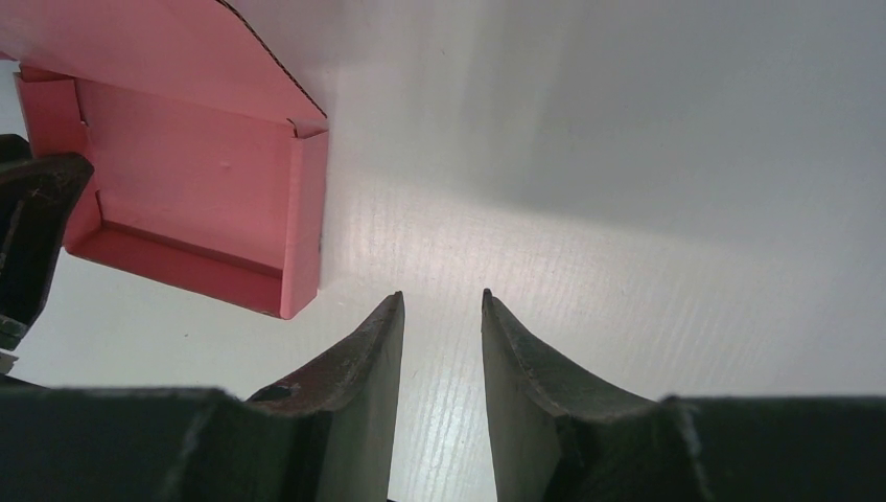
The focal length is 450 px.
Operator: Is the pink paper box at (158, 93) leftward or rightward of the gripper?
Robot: left
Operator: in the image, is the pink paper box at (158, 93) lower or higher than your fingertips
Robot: higher
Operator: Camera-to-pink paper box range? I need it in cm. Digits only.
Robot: 19.3
